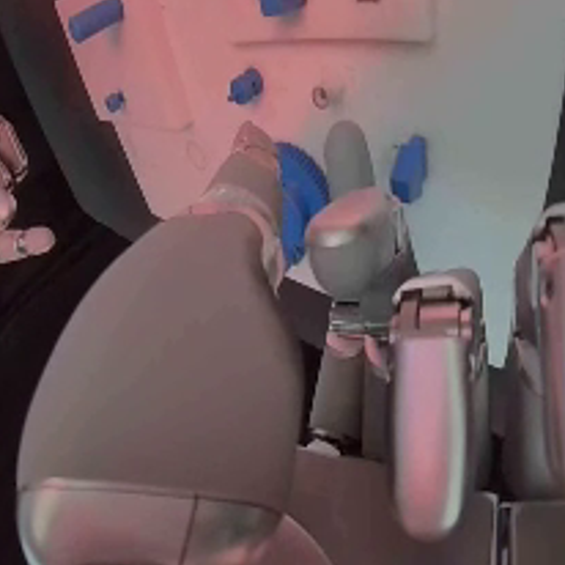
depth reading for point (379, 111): 150 mm
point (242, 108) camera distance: 200 mm
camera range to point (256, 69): 177 mm
